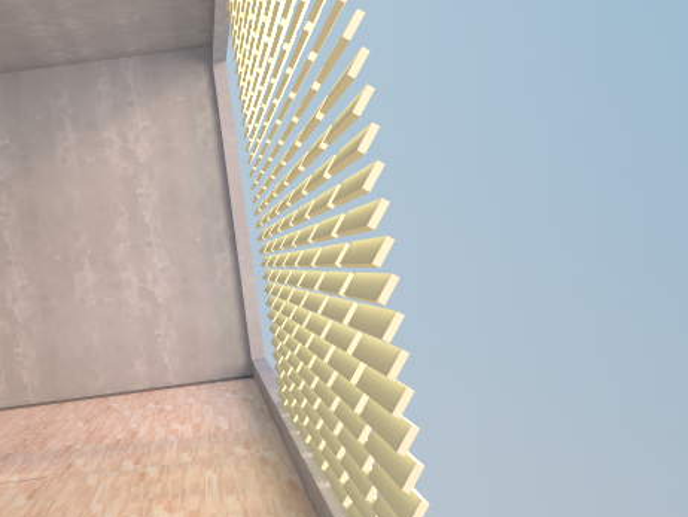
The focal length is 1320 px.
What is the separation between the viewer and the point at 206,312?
9720mm

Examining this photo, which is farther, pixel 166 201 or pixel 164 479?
pixel 166 201

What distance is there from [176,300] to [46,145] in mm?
1494

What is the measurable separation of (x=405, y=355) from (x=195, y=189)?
7584 mm

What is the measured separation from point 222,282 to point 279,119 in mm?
5757

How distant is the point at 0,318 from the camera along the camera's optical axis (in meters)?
9.56

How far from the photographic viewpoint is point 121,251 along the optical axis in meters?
9.66

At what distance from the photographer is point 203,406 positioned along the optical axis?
322 inches

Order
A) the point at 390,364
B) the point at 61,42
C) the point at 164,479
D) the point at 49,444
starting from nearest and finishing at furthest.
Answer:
1. the point at 390,364
2. the point at 164,479
3. the point at 49,444
4. the point at 61,42

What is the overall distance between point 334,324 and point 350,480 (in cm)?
40

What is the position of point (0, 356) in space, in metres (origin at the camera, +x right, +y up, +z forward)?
(-2.53, -0.73, 9.56)

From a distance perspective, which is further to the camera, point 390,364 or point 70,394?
point 70,394

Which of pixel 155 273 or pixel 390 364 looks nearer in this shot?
pixel 390 364

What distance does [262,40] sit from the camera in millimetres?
4571

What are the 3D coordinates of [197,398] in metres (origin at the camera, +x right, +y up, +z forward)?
(-0.97, -0.93, 8.69)

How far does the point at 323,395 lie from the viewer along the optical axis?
3.76m

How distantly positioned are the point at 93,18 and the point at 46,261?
2242 millimetres

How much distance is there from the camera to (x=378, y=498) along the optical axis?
277 centimetres

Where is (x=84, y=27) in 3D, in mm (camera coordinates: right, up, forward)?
(-1651, 1471, 8304)

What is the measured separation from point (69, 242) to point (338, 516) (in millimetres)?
6392

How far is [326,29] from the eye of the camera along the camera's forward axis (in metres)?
2.51

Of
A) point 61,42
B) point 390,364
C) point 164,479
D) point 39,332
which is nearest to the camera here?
point 390,364

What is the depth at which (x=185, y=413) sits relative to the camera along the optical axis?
7.87 m
